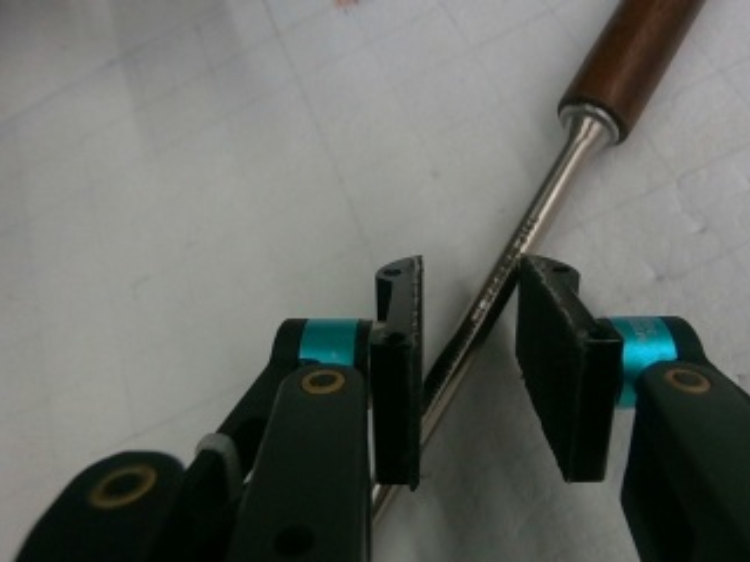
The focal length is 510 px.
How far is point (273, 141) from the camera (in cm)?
14.4
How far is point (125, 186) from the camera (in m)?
0.151
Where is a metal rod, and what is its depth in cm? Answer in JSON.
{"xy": [594, 132], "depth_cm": 11.1}
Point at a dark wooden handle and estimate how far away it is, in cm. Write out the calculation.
Pixel: (629, 59)
Edges: (600, 36), (663, 72)
Apparent span = sqrt((663 - 600)**2 + (72 - 36)**2) = 73 px
Actual span ~ 1.6 cm
Depth = focal length * actual span / apparent span = 510 * 1.6 / 73 = 11.2 cm
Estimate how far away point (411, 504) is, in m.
0.107
